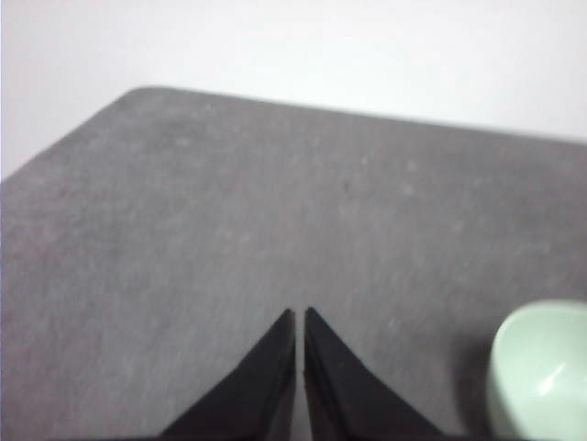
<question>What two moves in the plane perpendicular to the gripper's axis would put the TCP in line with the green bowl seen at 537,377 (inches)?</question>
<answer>right 5.7 inches, down 4.3 inches</answer>
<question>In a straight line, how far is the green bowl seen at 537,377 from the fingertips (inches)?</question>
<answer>~8.1 inches</answer>
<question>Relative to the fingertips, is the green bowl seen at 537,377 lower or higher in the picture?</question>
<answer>lower</answer>
